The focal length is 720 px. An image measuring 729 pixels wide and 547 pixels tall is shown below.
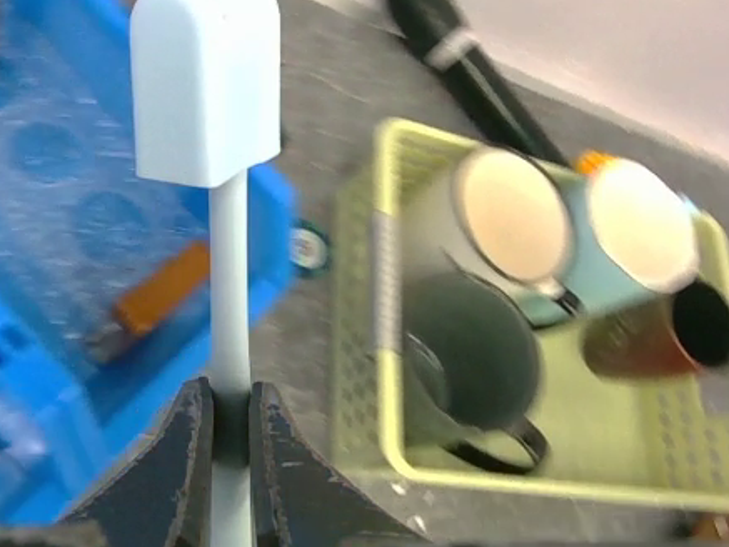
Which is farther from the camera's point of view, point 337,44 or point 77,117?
point 337,44

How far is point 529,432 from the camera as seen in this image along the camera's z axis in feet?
1.350

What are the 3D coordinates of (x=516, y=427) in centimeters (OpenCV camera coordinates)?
(7.9, 8.3, 40.1)

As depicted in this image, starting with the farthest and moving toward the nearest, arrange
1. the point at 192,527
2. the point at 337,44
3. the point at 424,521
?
the point at 337,44 → the point at 424,521 → the point at 192,527

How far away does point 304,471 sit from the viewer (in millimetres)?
93

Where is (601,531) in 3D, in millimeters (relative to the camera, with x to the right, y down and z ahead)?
(163, 181, 528)

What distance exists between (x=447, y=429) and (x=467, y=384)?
0.072m

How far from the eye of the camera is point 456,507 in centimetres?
47.1

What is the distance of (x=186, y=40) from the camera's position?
0.093 m

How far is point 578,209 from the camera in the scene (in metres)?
0.463

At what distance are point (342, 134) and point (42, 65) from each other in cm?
23.1

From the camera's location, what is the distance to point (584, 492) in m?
0.418

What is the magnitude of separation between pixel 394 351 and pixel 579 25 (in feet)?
1.251

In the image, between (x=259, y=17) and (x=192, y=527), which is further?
(x=259, y=17)

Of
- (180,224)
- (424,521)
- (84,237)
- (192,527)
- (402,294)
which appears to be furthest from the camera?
(424,521)

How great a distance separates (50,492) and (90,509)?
9.80 inches

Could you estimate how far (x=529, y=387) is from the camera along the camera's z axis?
0.418m

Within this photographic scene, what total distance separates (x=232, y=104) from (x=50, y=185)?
0.863ft

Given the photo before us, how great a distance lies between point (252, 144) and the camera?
0.106 m

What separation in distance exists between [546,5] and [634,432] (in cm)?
33.9

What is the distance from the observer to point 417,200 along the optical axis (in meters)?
0.455

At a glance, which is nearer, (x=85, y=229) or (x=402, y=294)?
(x=85, y=229)

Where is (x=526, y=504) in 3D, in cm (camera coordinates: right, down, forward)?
(10.7, 15.6, 50.2)
